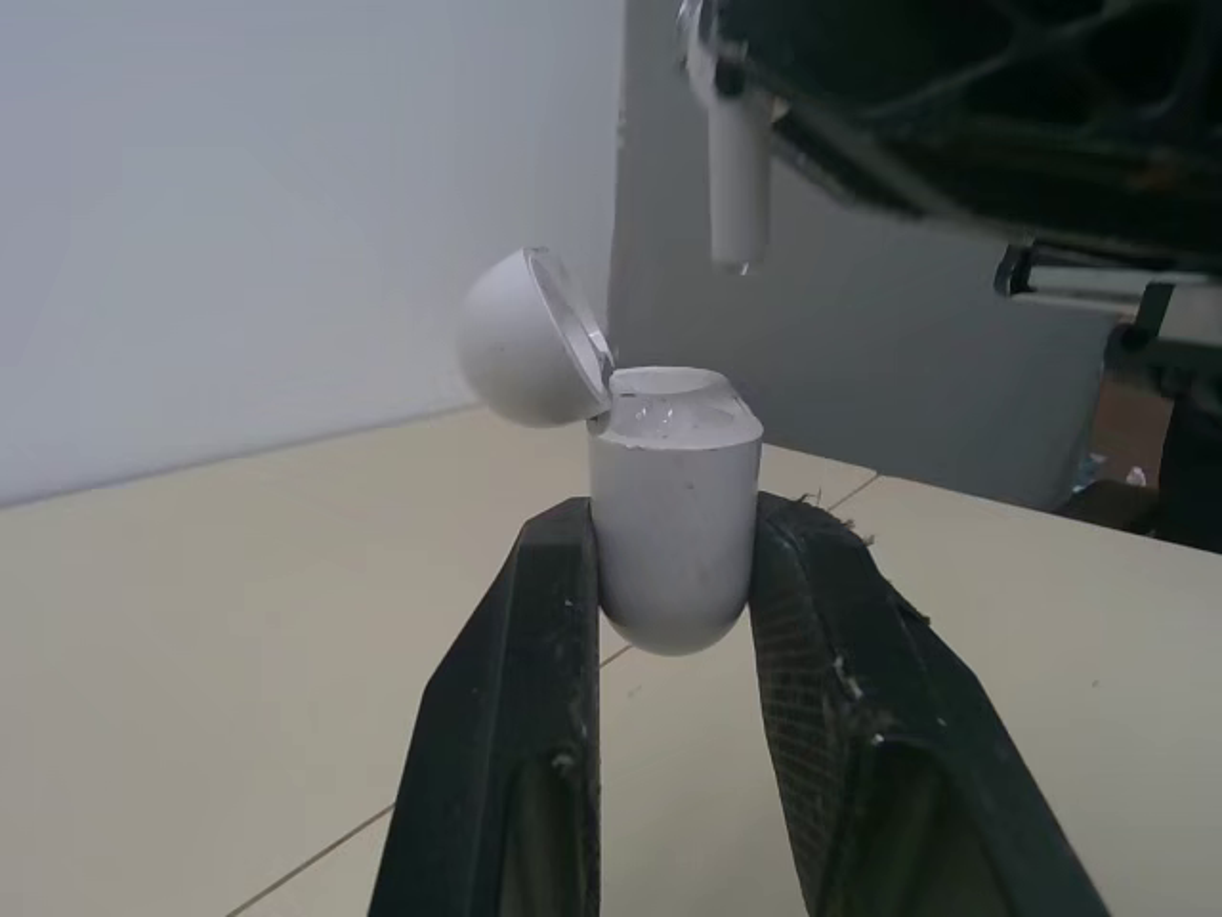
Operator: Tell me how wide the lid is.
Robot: 16 mm
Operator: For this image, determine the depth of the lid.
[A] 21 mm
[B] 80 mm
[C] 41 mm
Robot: B
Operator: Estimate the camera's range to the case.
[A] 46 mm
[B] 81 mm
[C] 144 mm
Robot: B
